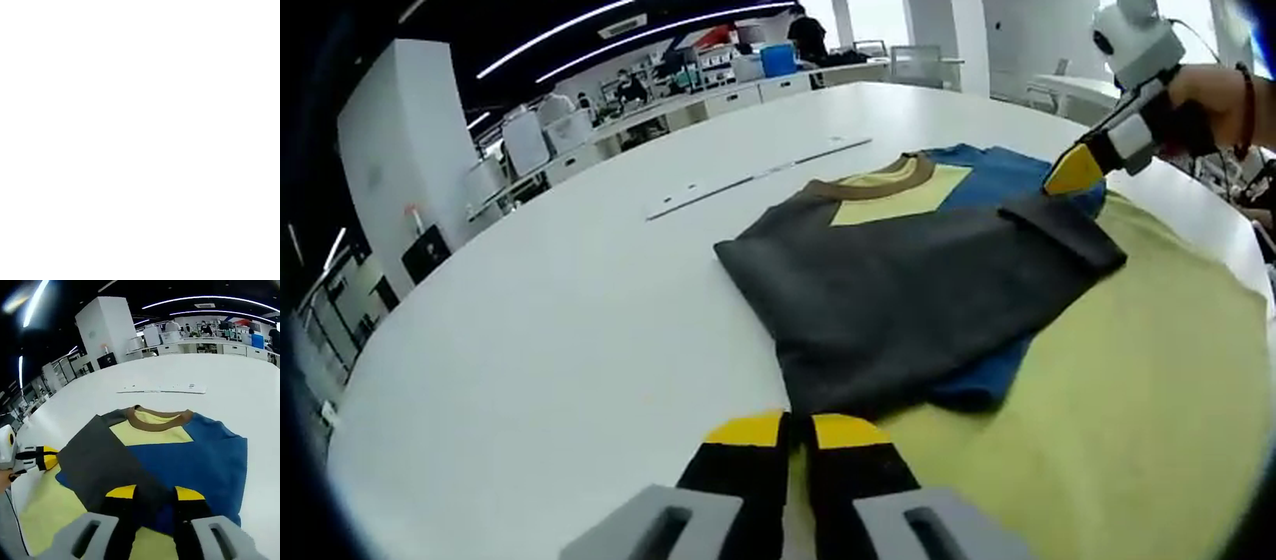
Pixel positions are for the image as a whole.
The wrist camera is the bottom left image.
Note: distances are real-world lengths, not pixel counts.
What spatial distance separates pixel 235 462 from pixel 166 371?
0.435 meters

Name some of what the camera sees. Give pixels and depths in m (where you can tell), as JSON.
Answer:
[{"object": "template", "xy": [47, 507]}, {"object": "white pillar", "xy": [111, 327], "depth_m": 2.120}, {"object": "T-shirt", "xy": [193, 455], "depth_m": 0.147}]

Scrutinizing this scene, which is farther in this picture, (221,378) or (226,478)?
(221,378)

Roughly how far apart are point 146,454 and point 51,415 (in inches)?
25.71

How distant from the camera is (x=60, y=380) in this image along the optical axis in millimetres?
5148

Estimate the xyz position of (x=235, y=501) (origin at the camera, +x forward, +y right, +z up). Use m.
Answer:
(0.077, 0.097, -0.083)

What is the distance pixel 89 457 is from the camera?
0.666 feet

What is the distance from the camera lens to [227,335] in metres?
3.254

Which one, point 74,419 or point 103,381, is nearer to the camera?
point 74,419

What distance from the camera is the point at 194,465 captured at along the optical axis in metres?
0.135

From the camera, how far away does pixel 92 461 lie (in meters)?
0.193

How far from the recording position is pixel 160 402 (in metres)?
0.286

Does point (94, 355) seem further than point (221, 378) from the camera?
Yes

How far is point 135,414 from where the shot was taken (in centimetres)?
26.2

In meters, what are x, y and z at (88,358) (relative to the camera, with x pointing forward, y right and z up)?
(2.804, -1.389, 1.651)

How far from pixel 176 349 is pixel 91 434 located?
2.146m

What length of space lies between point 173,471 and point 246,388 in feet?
0.999

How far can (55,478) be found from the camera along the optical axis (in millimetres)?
180
